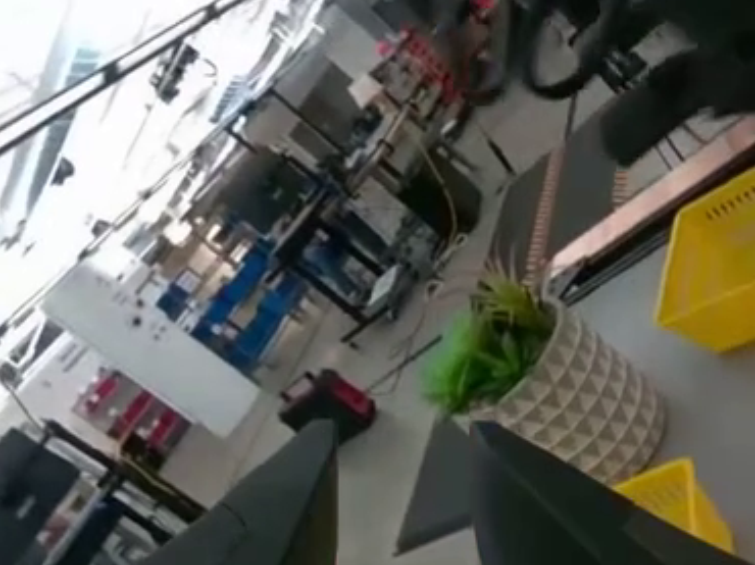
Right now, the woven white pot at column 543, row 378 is 0.397 m from the gripper tips.
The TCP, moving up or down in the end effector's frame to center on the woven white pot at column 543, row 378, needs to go 0.141 m down.
